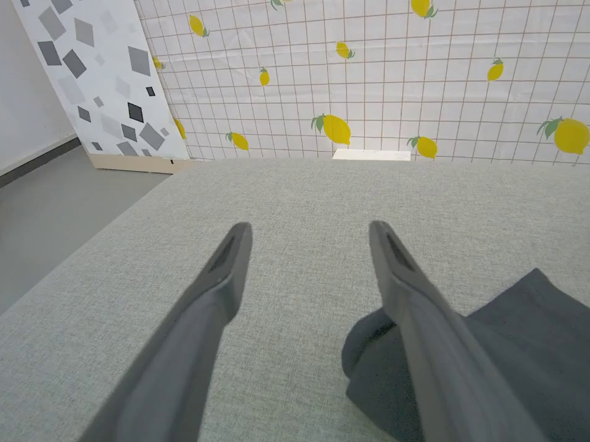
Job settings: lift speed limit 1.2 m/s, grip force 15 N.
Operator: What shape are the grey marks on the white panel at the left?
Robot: They are squares and diamonds, tilted at different angles.
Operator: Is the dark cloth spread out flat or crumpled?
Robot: Crumpled and loosely bunched
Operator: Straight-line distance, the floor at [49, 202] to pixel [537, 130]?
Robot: 1720 mm
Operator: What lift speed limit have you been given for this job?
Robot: The lift speed limit is 1.2 m/s.
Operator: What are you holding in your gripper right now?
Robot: I'm not holding anything; my gripper's fingers are apart with nothing between them.
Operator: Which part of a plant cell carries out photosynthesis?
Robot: The chloroplast
